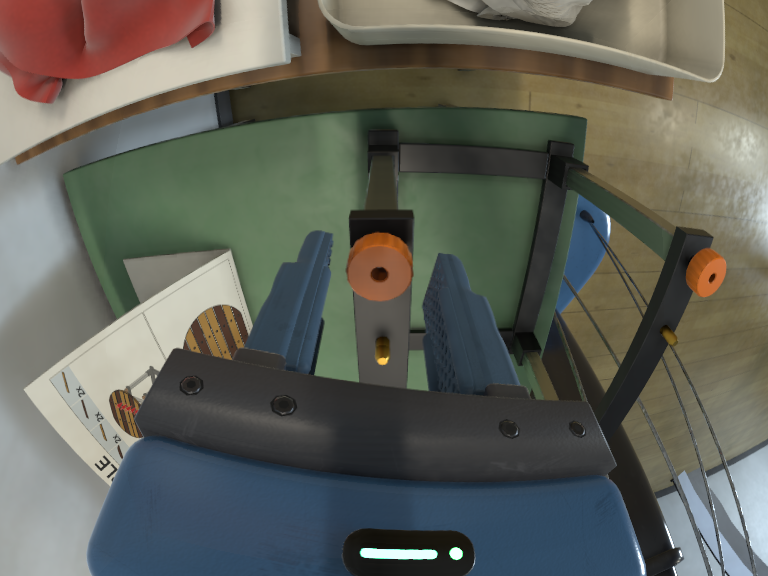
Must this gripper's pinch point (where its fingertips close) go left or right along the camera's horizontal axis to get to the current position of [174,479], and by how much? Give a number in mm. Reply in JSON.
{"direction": "left", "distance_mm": 29}

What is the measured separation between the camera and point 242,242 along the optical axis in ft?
1.382

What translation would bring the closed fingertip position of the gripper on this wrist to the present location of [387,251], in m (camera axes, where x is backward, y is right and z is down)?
(0.008, 0.003, -0.007)

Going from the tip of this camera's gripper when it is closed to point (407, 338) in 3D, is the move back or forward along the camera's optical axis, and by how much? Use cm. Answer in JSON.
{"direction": "forward", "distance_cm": 4.4}

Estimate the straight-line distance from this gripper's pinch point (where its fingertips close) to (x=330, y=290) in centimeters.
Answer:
31.3

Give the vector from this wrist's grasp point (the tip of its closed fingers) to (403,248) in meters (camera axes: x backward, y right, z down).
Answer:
(0.003, 0.010, -0.009)

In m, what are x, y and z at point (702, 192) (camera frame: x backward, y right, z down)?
(-1.047, 1.350, -0.405)

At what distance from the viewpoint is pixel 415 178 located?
0.380 meters

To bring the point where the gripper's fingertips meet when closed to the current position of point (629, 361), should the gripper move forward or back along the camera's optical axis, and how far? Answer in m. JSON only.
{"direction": "forward", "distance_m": 0.066}

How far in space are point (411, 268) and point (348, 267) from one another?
0.027 meters

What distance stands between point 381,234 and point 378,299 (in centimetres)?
2.9

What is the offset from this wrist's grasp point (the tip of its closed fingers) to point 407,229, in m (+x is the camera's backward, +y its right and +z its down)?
(-0.009, 0.012, -0.019)

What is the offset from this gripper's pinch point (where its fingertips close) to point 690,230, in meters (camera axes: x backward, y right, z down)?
(-0.011, 0.194, -0.029)

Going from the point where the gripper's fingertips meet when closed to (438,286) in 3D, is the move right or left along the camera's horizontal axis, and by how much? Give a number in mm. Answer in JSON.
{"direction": "right", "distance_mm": 23}

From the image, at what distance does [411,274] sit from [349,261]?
0.088 ft

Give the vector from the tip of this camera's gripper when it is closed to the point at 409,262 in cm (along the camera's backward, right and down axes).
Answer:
(0.5, 1.2, -0.3)

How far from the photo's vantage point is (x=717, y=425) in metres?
2.106

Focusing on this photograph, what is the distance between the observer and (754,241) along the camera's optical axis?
114.4 cm

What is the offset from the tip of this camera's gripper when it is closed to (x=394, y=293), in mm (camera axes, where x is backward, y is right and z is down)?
(-3, 6, 10)

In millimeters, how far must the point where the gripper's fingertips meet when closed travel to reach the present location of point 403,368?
81
